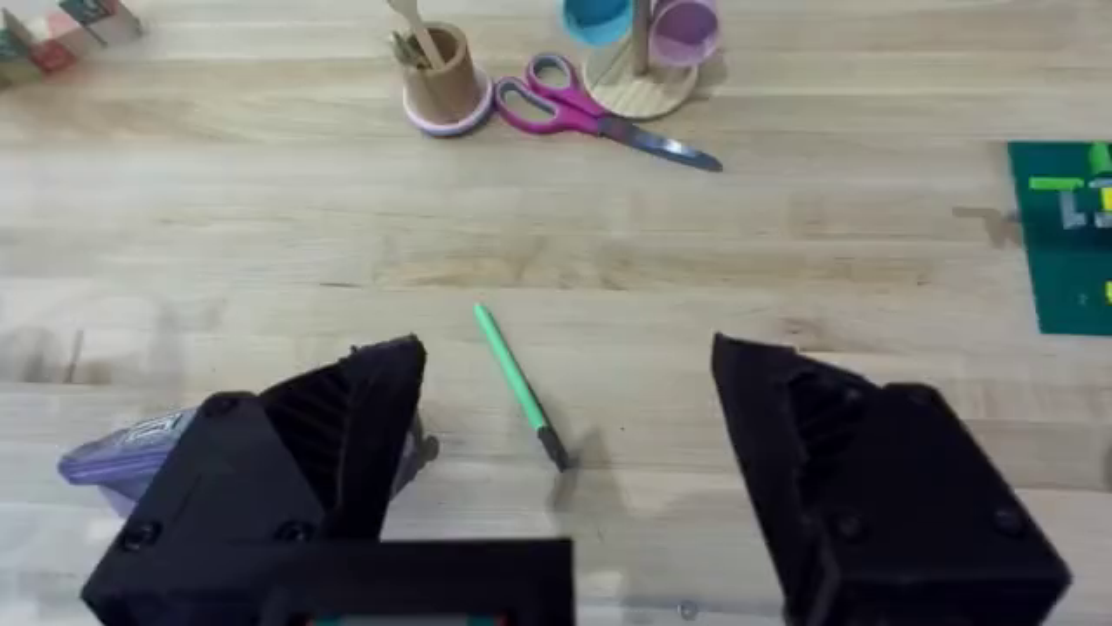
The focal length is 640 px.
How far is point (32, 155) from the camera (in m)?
0.59
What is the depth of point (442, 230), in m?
0.53
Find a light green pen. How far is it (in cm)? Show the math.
Location: (518, 385)
Edge pixels: (475, 304), (566, 470)
Apparent span = √((566 - 475)² + (470 - 304)²) = 189 px
Actual span ≈ 14.5 cm
Distance = focal length · actual span / apparent span = 640 · 14.5 / 189 = 49.1 cm
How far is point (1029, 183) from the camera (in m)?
0.49
